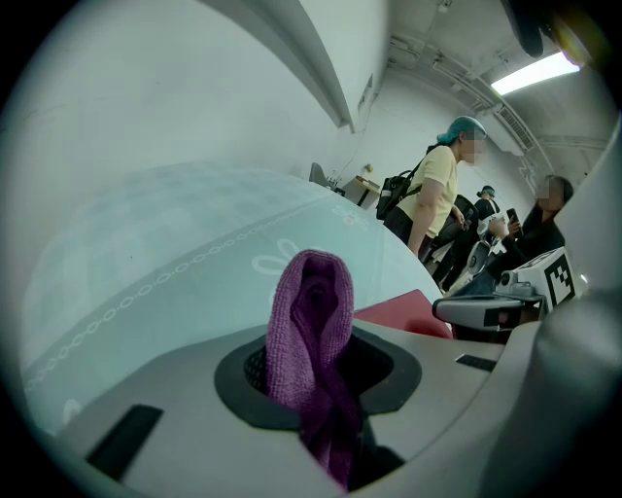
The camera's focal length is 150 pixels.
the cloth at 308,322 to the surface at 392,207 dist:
887 mm
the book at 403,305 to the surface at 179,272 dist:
303 mm
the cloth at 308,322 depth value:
82 mm
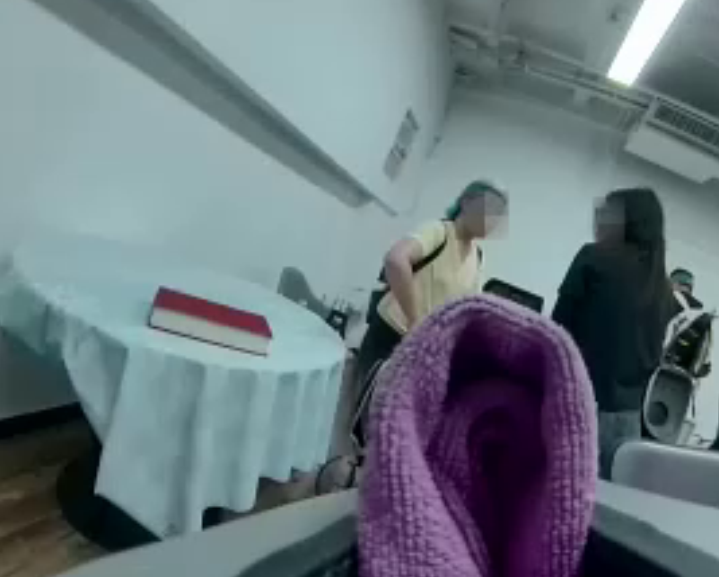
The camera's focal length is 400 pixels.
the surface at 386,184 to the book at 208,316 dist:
2509 mm
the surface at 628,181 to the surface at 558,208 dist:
762 mm
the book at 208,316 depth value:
937 mm
